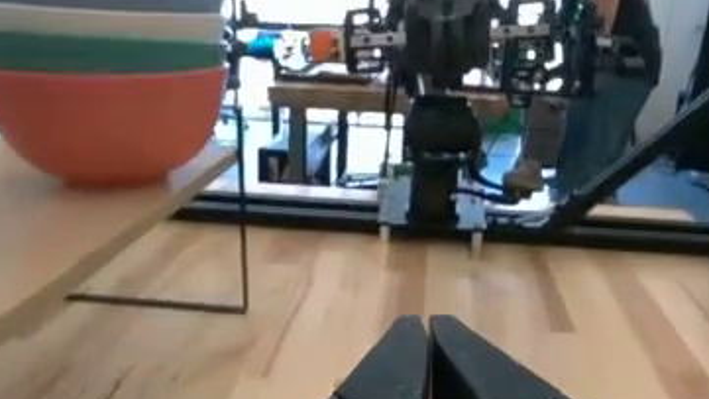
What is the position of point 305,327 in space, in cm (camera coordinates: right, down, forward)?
(-4.2, 11.0, 54.4)

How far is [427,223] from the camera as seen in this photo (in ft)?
2.512

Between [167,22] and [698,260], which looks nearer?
[167,22]

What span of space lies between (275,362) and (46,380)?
0.165 metres

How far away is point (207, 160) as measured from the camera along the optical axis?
468 mm

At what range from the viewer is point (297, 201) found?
841mm

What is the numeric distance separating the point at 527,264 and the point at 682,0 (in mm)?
4029

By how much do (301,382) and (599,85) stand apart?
2.163 meters

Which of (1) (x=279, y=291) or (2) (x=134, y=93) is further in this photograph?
(1) (x=279, y=291)

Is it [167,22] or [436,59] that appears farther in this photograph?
[436,59]

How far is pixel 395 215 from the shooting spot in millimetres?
783

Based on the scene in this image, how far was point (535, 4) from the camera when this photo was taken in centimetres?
59.2

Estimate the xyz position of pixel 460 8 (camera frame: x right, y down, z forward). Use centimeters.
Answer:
(9.1, -16.2, 55.2)

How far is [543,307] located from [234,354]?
293 mm

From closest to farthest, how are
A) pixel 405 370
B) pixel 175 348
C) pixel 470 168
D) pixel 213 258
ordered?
pixel 405 370 → pixel 175 348 → pixel 213 258 → pixel 470 168

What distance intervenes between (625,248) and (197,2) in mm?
584

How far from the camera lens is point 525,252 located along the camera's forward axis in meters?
0.738

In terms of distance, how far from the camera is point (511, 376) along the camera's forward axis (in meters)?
0.079

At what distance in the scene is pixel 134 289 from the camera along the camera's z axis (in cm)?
60.4

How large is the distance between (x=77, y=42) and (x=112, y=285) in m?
0.315

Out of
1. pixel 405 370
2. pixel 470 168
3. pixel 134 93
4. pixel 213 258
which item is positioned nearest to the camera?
pixel 405 370

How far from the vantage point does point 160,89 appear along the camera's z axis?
1.251ft

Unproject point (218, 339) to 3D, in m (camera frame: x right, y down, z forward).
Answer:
(-0.111, 0.115, 0.519)
